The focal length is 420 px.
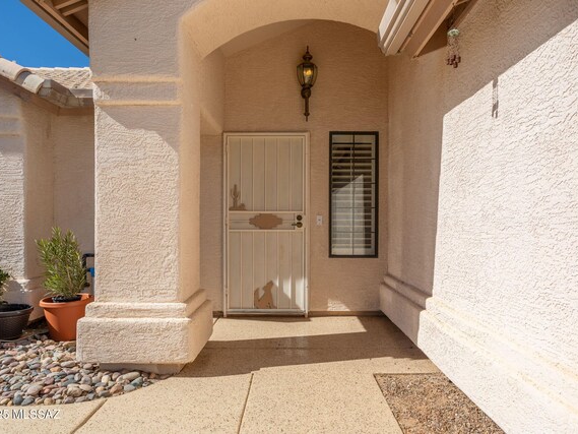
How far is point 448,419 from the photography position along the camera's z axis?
2.98 meters

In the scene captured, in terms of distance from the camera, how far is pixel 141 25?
3.83 meters

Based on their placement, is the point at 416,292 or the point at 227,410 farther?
the point at 416,292

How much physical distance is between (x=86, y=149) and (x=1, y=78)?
122 centimetres

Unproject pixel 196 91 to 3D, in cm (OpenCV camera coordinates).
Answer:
(-95, -128, 439)

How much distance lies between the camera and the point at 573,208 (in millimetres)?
2055

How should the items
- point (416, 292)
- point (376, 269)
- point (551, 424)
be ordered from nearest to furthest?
point (551, 424) < point (416, 292) < point (376, 269)

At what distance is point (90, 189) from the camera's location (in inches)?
228

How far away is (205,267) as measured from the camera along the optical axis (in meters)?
6.00

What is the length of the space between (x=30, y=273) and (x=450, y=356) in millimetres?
4954

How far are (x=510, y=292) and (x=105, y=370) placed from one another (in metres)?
3.34

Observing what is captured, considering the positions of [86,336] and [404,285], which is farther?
[404,285]

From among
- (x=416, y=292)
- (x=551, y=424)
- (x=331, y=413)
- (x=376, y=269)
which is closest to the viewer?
(x=551, y=424)

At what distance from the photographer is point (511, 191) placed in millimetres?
2631

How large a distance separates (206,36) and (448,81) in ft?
7.71

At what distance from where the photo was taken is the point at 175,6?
3812 mm

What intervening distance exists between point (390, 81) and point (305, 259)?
270 centimetres

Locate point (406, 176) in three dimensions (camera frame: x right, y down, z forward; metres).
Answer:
(1.38, -0.48, 4.96)

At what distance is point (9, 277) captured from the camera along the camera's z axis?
5.20 metres

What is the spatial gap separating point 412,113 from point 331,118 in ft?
4.79

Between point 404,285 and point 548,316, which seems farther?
point 404,285

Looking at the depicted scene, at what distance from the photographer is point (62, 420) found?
3008mm

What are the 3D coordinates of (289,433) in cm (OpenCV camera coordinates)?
(0, 145, 284)
